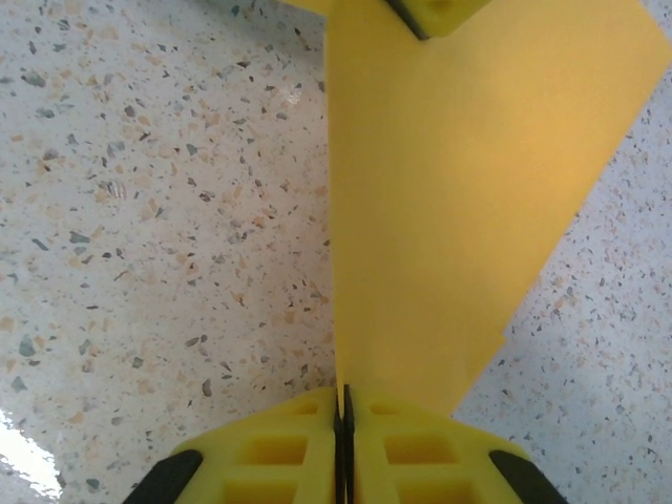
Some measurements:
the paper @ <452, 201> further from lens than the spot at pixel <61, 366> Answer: Yes
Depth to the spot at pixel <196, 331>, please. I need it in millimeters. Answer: 100
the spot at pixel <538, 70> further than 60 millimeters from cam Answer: Yes
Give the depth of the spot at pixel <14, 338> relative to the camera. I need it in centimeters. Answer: 8.7
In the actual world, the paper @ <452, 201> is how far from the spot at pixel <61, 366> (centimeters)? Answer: 10.9
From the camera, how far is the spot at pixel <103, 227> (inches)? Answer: 3.8
